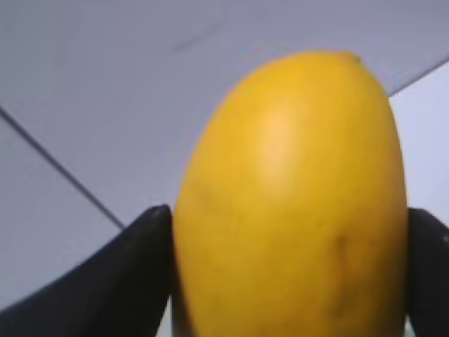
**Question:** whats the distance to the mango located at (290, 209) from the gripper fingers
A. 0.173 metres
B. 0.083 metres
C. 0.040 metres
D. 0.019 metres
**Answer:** C

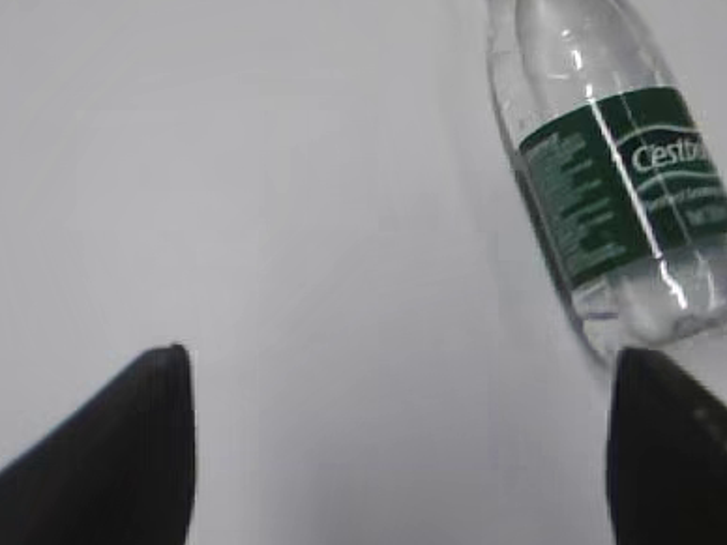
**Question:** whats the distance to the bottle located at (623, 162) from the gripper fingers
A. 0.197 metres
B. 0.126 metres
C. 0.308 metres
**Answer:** A

